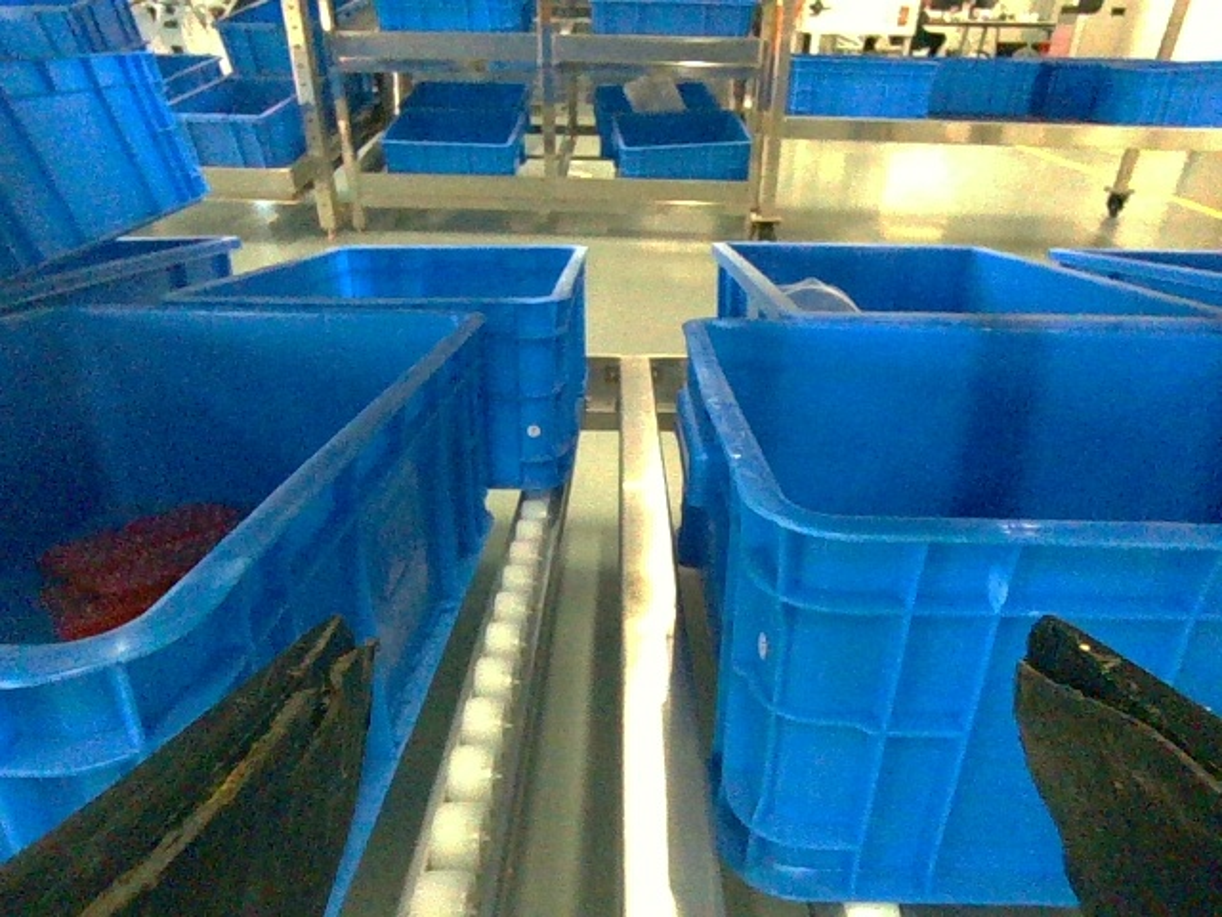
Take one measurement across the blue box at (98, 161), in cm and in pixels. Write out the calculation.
Real size ≈ 19.1 cm
Opposite edges: (92, 56), (103, 239)
Size in the image = √((103 - 92)² + (239 - 56)²) = 183 px
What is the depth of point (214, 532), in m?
0.49
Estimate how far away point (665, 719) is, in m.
0.40
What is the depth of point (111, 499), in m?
0.59
